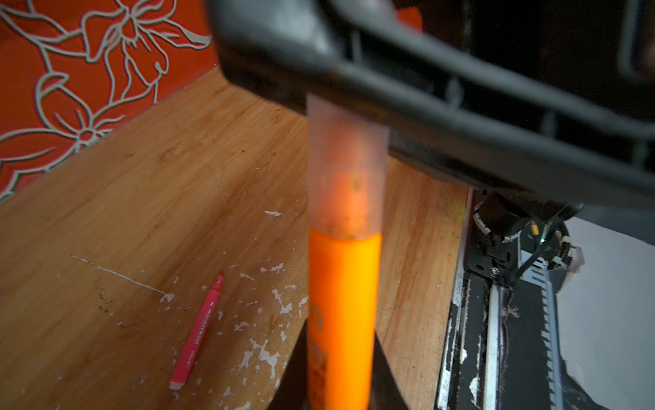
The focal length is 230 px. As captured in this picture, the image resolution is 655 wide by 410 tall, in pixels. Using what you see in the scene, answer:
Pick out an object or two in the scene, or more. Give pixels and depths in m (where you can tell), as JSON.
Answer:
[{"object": "clear pen cap", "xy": [344, 169]}, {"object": "table", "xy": [137, 211], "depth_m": 0.396}, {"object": "orange pen", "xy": [340, 301]}]

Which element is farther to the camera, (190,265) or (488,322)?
(190,265)

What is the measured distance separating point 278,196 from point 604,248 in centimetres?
53.6

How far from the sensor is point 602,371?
0.28 meters

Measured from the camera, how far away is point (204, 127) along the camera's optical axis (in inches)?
20.35

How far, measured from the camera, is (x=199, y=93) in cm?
58.9

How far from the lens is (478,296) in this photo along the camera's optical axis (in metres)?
0.33

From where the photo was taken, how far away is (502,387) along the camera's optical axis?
271 mm

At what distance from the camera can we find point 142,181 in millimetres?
430

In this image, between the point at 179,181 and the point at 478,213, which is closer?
the point at 478,213

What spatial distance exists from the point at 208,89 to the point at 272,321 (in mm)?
564

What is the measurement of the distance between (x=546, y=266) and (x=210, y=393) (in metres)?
0.46

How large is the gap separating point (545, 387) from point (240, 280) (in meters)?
0.39

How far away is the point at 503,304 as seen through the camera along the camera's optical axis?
320 millimetres

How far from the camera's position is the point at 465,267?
34.8cm

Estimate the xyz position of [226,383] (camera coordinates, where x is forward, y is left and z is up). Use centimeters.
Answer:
(27.4, 11.4, -18.7)

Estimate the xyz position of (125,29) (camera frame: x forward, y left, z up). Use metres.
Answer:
(0.487, 0.426, 0.346)

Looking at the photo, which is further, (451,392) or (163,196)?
(163,196)
